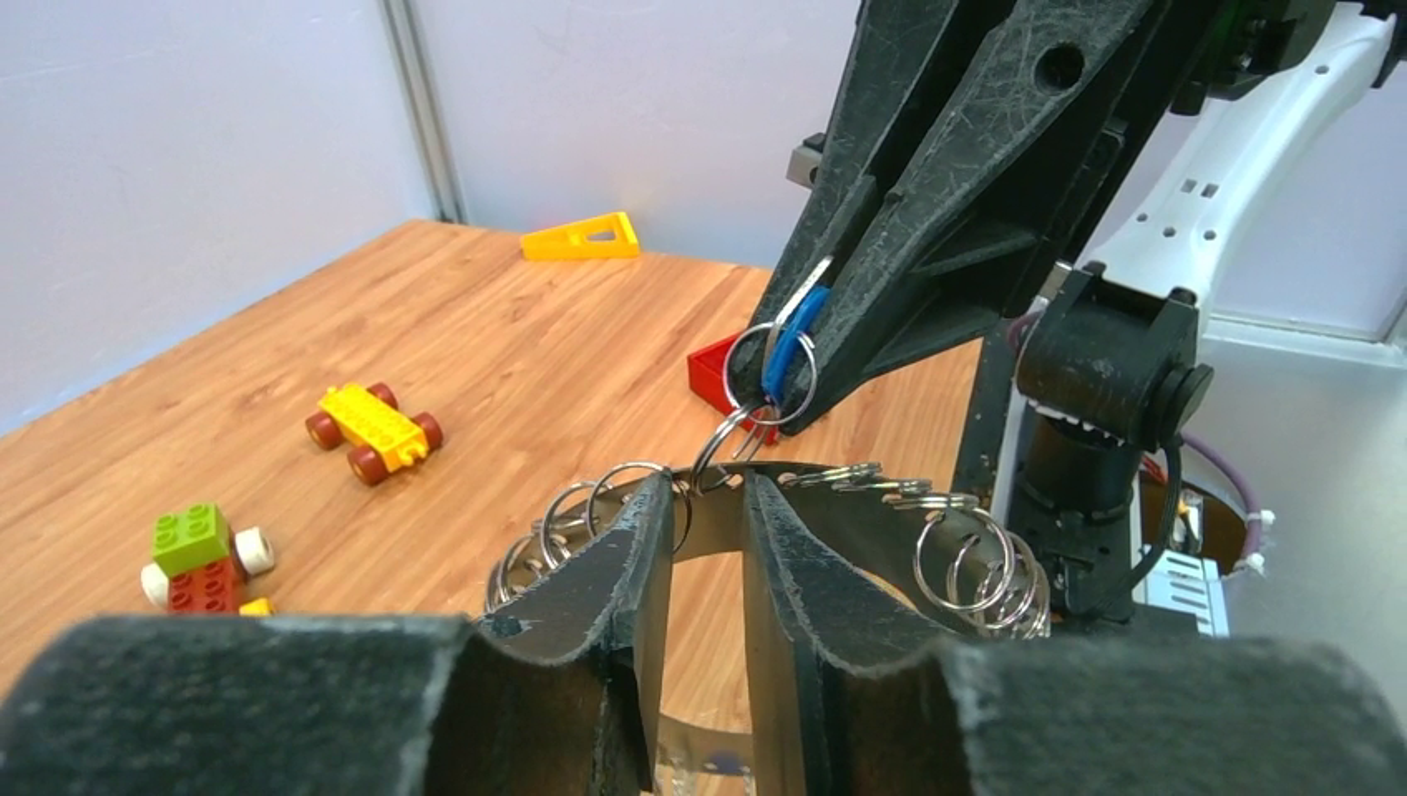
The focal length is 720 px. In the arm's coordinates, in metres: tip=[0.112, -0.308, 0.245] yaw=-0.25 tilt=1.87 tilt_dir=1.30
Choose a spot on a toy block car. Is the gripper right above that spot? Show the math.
Toy block car: pixel (394, 440)
Where the gripper would land: below the image
Gap right in the image ≈ -0.229 m
Gap up in the image ≈ 0.283 m
Image right, in the arm's axes = (cos(yaw), sin(yaw)) = (cos(-0.25), sin(-0.25)) = (0.969, -0.247)
Image up, in the arm's axes = (-sin(yaw), cos(yaw)) = (0.247, 0.969)
Move = gap right · image right + gap up · image up = -0.229 · (0.969, -0.247) + 0.283 · (0.247, 0.969) = (-0.152, 0.331) m
New position = tip + move = (0.112, -0.308) + (-0.152, 0.331) = (-0.040, 0.023) m
Length of the move = √((-0.152)² + 0.331²) = 0.364 m
Lined up (within 0.02 m)? 0.364 ≥ 0.02, so no
